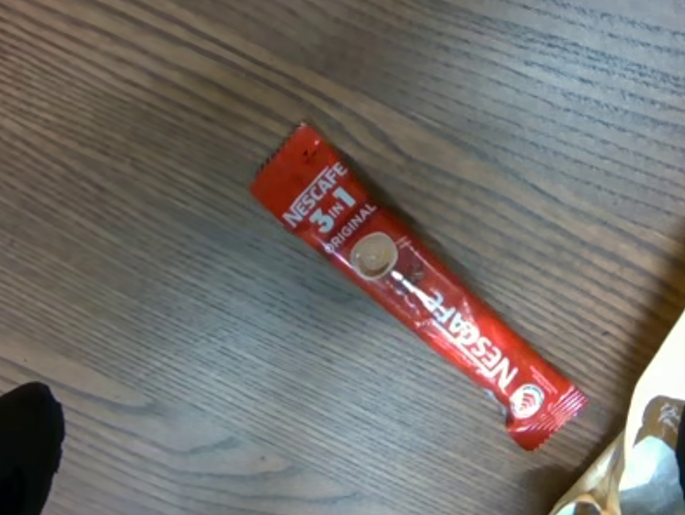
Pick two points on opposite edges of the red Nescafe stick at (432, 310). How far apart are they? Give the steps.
Actual size ≈ 15.6 cm
Edge pixels: (274, 153), (555, 431)
Size in the image = √((555 - 274)² + (431 - 153)²) = 395 px
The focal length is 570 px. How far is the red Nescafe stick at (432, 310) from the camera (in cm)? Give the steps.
Distance = focal length × actual size / size in the image = 570 × 15.6 / 395 = 22.5 cm
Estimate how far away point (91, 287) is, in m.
0.239
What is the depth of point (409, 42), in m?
0.199
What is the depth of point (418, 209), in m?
0.216
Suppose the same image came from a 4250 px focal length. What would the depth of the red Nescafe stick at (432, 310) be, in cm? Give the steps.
Distance = focal length × actual size / size in the image = 4250 × 15.6 / 395 = 167.8 cm
